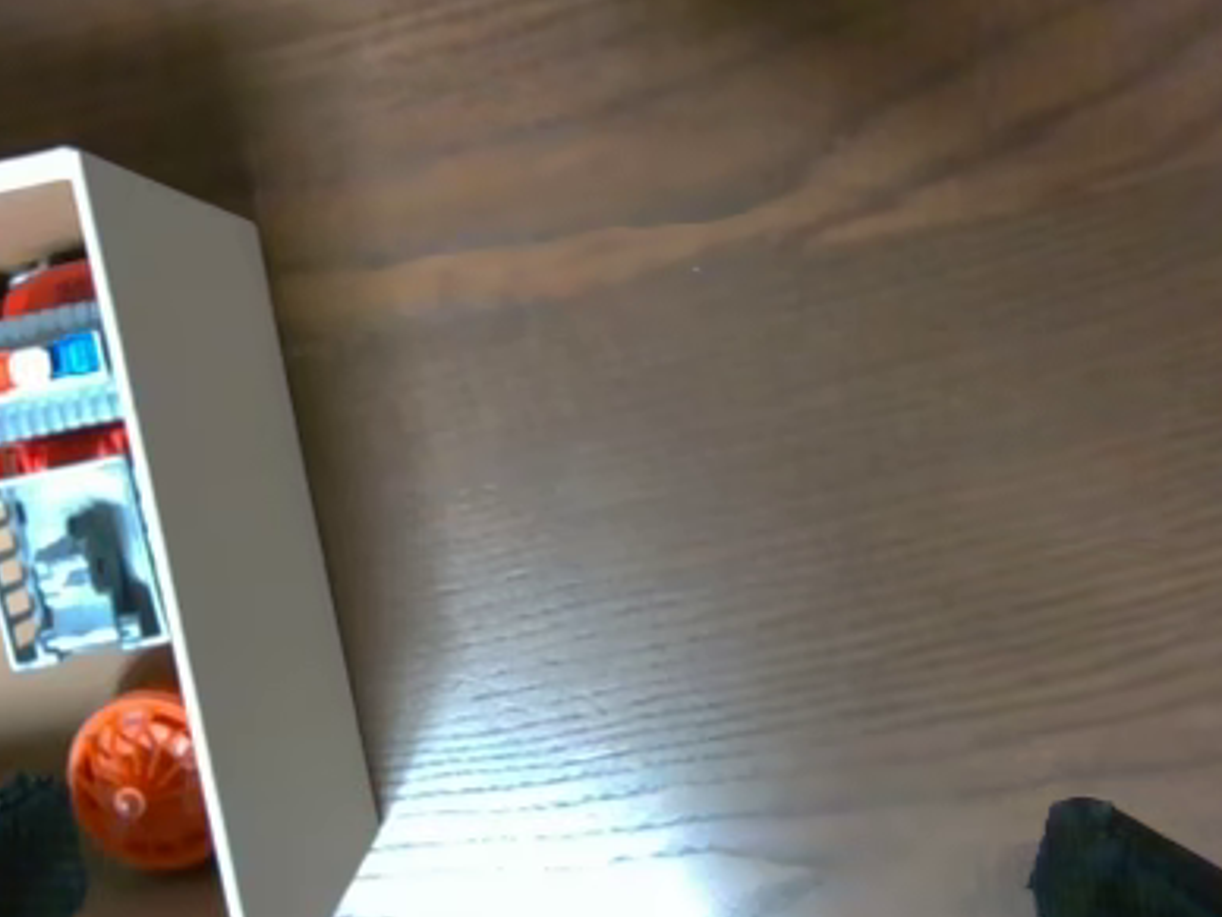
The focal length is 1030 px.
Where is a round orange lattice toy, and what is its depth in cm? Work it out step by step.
Location: (133, 776)
Edge pixels: (119, 697), (149, 868)
Apparent span = √((149 − 119)² + (868 − 697)²) = 174 px
True span ≈ 4.8 cm
Distance from the camera = focal length × true span ÷ apparent span = 1030 × 4.8 ÷ 174 = 28.4 cm
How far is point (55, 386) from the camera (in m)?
0.230
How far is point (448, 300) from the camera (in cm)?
29.4
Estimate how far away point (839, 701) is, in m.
0.297
